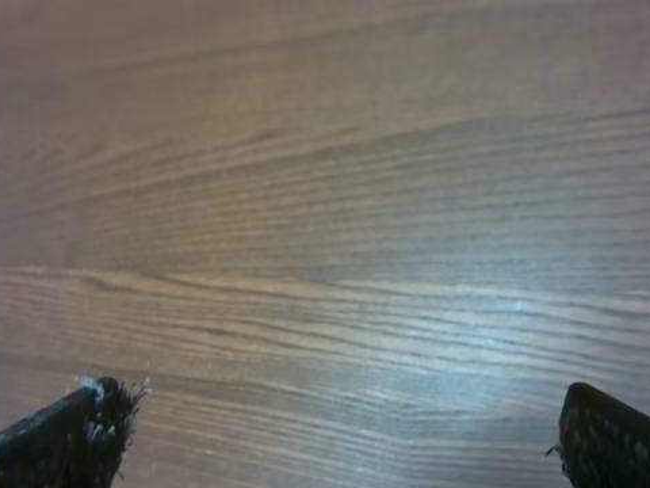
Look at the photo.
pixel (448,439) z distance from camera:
24.4 centimetres
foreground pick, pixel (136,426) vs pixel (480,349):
Pixel (480,349)
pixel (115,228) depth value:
37.9 centimetres
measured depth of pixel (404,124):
31.8 centimetres
